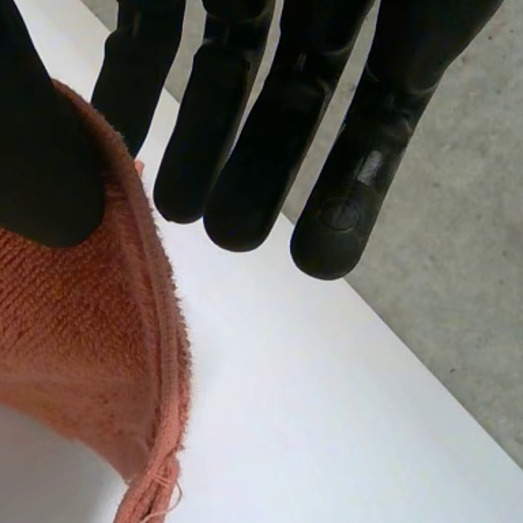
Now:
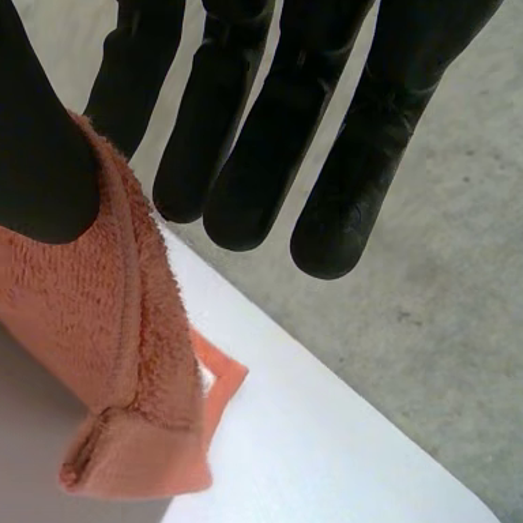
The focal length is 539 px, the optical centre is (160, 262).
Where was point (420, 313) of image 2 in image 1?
out of view
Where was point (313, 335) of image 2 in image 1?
[423, 339]
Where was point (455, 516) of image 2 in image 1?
out of view
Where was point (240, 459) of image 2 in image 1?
[347, 469]
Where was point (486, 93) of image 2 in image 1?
out of view
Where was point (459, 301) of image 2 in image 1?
out of view
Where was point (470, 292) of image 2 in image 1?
out of view
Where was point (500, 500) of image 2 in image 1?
out of view
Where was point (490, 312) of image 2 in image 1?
out of view
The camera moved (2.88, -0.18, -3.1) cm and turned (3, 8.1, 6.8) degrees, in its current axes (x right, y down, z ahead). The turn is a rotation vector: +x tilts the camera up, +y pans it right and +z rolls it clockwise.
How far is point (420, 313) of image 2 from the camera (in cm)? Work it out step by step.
In image 1: out of view, so can't triangulate
Estimated depth ≈ 61.0 cm
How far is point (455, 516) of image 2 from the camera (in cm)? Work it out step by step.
In image 1: out of view, so can't triangulate
Estimated depth ≈ 53.3 cm
